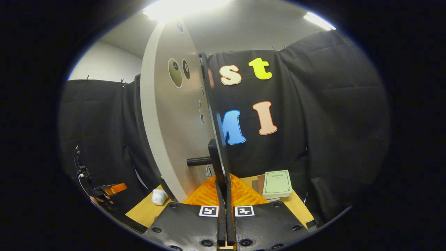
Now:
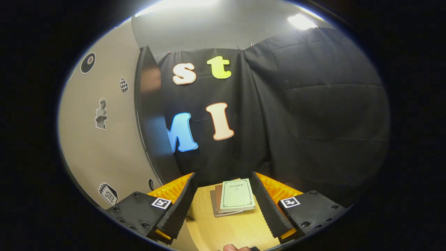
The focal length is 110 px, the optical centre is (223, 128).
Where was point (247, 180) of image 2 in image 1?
[287, 171]
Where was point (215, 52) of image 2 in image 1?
[254, 54]
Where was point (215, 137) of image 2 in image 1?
[261, 132]
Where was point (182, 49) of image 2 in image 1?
[222, 51]
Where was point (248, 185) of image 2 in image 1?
[287, 175]
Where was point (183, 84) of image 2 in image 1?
[231, 85]
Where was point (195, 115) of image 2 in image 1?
[244, 112]
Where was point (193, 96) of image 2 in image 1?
[240, 95]
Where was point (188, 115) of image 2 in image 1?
[237, 112]
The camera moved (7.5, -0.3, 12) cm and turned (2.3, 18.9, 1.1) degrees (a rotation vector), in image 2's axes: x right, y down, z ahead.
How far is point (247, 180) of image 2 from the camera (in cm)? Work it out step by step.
In image 1: (287, 171)
Lens distortion: too large to triangulate
Depth by eye ≈ 60.6 cm
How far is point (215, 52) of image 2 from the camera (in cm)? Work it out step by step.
In image 1: (254, 54)
Lens distortion: too large to triangulate
Depth by eye ≈ 84.8 cm
